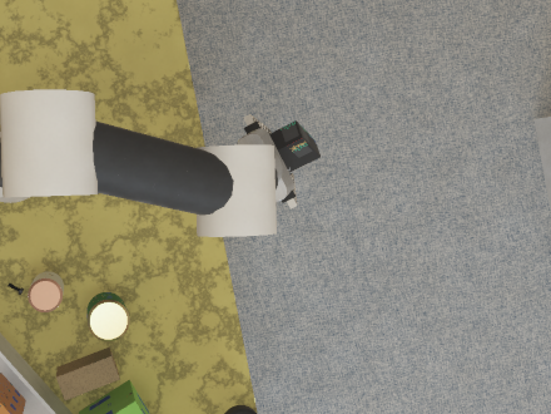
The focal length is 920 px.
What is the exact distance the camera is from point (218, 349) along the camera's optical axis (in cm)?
158.9

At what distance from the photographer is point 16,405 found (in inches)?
56.21

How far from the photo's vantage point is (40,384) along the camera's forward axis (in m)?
1.482

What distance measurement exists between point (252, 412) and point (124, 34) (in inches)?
26.75

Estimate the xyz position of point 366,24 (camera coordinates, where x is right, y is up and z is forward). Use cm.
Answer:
(22.7, 45.7, 231.1)

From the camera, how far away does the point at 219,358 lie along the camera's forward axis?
62.57 inches

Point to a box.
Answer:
[87, 374]

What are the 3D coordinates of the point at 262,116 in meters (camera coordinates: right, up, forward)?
(-0.033, 0.224, 2.258)

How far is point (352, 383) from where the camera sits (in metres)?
2.316

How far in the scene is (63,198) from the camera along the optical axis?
1529 mm

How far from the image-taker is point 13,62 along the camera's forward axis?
150.8 centimetres

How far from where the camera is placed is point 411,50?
233.7 centimetres

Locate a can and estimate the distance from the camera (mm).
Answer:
(108, 316), 1427 mm
